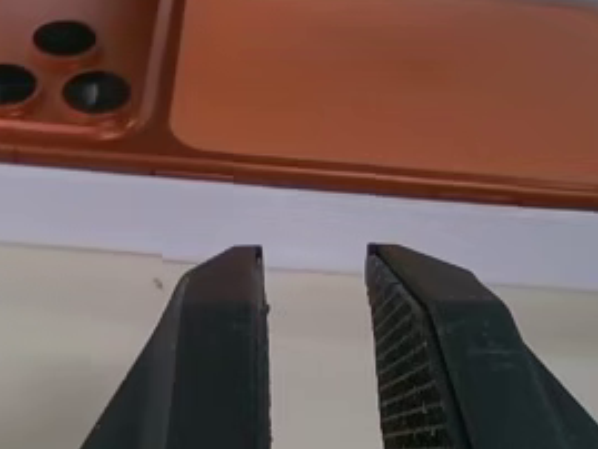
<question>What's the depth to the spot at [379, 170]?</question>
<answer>17.9 centimeters.</answer>
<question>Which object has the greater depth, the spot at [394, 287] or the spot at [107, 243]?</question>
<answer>The spot at [107, 243].</answer>
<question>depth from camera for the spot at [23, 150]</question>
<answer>17.3 centimeters.</answer>
